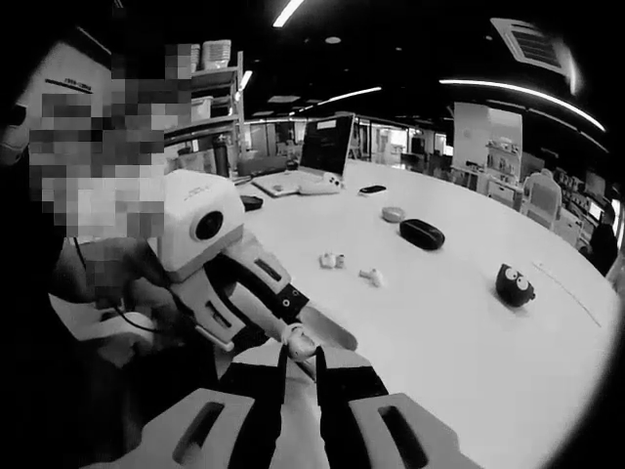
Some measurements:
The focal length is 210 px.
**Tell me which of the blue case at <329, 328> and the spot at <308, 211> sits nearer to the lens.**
blue case at <329, 328>

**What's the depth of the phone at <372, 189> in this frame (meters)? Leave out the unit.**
0.599

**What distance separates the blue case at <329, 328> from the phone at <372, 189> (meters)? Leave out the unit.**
0.556

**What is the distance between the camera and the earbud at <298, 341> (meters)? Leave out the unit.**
0.119

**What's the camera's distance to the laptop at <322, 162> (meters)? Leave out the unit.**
0.744

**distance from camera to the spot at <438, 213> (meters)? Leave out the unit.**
0.460

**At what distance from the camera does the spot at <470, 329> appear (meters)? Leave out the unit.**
0.159

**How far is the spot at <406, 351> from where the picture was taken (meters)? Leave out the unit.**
0.156

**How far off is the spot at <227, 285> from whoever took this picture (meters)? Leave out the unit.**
0.183

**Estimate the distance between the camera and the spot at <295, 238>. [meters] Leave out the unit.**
0.358

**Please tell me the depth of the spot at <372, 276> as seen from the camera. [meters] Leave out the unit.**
0.239

